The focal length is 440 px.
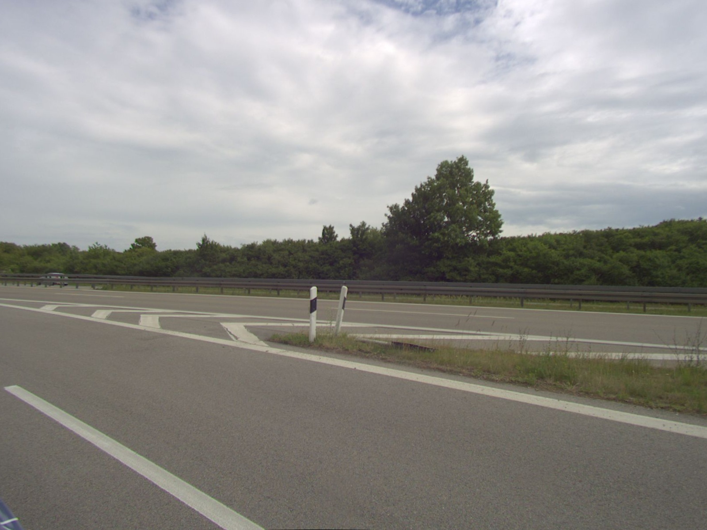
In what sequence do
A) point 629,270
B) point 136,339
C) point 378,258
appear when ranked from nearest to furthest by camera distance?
1. point 136,339
2. point 629,270
3. point 378,258

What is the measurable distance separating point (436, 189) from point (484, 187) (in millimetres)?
5487

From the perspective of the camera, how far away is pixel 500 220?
135 ft

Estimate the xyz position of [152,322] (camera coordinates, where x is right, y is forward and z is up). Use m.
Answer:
(-5.44, 11.57, -1.51)

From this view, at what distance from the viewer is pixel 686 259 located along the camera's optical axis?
31.7 meters

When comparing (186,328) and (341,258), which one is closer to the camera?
(186,328)

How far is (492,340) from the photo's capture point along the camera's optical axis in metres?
9.04

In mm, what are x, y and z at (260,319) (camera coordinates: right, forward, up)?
(-2682, 12452, -1519)

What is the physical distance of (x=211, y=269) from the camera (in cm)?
5080

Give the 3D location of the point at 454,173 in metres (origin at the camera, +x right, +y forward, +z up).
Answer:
(9.08, 40.64, 8.08)

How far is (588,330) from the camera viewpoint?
1071 cm

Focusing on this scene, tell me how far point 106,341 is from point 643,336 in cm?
1129

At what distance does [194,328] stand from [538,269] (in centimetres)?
3192

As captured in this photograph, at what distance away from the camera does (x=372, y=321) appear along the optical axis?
12208 mm

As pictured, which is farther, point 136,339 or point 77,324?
point 77,324

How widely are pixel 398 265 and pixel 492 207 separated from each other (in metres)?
10.3

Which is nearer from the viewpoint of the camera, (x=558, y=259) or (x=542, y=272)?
(x=558, y=259)

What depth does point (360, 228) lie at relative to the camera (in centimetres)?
4618

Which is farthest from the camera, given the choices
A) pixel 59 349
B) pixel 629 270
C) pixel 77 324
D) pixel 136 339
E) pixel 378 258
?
pixel 378 258

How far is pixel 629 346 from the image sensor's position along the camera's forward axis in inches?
333

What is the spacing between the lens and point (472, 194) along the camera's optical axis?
40655mm

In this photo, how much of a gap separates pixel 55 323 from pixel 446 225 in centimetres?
3380

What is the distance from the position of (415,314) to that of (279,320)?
15.1 feet
